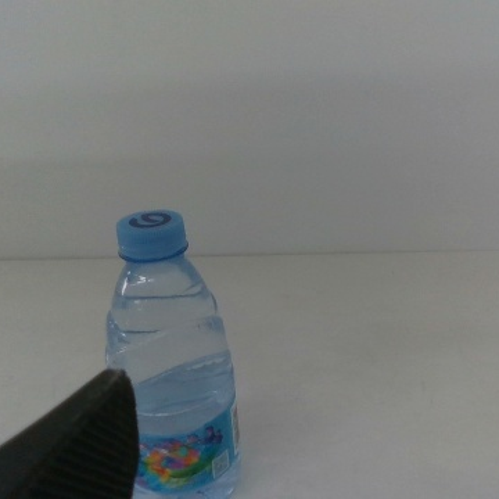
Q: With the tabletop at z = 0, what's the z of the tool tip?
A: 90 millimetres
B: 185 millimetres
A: B
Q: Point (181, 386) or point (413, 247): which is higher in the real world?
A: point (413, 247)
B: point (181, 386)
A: B
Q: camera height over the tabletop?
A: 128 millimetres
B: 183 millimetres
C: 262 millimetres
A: C
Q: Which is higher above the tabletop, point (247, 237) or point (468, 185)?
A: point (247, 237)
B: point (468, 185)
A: B
